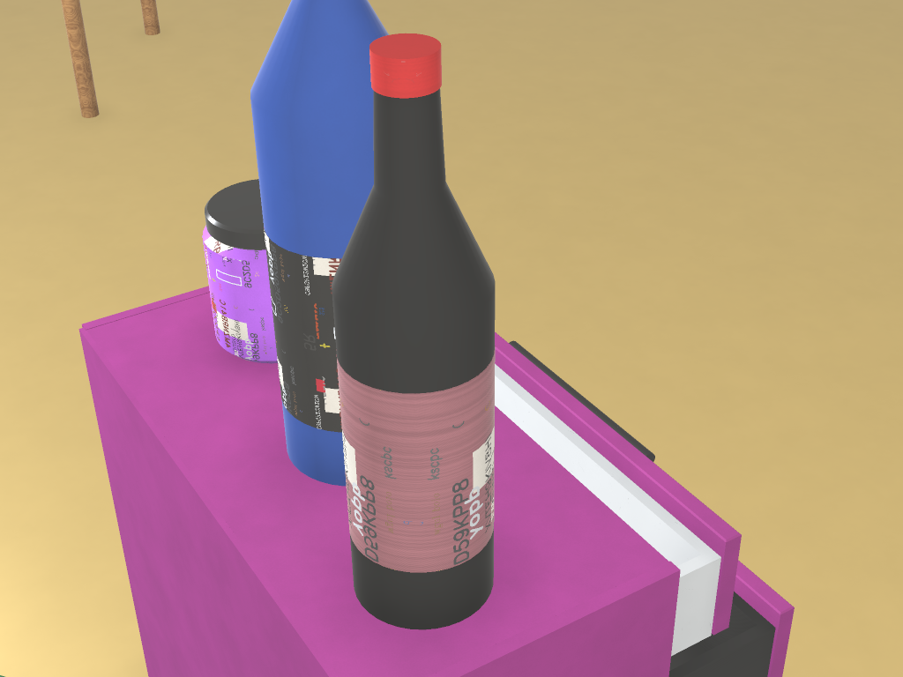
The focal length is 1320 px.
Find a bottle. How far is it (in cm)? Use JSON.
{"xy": [415, 365], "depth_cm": 59.1}
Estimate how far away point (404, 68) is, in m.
0.54
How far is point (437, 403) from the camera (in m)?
0.60
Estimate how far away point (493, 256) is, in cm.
173.4
